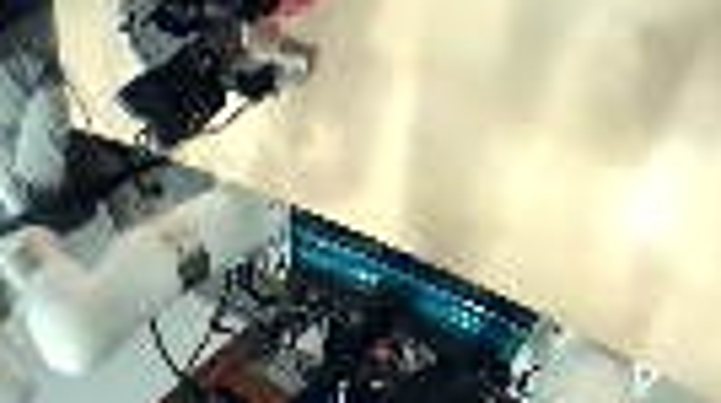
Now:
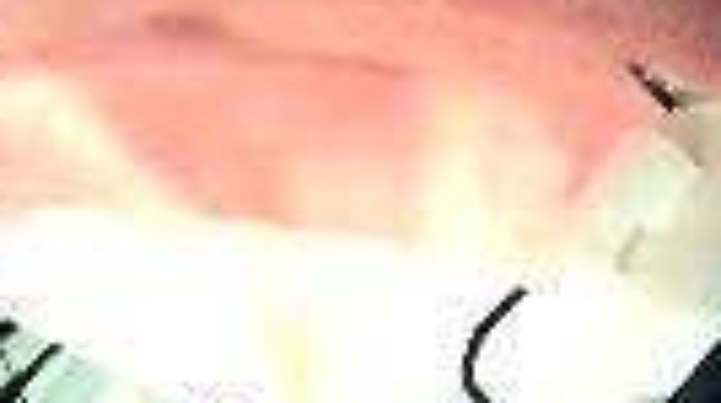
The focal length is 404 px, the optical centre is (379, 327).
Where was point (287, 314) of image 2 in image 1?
[450, 54]
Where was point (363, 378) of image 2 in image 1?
[501, 126]
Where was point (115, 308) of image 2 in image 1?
hidden
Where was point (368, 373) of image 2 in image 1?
[508, 118]
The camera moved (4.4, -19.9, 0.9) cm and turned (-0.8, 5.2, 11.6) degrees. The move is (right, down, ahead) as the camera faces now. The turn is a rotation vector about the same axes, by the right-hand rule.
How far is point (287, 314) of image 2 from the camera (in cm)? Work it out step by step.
In image 1: (450, 54)
Lens distortion: too large to triangulate
Estimated depth ≈ 24.9 cm
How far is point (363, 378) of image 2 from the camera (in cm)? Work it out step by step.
In image 1: (501, 126)
Lens distortion: too large to triangulate
Estimated depth ≈ 26.8 cm
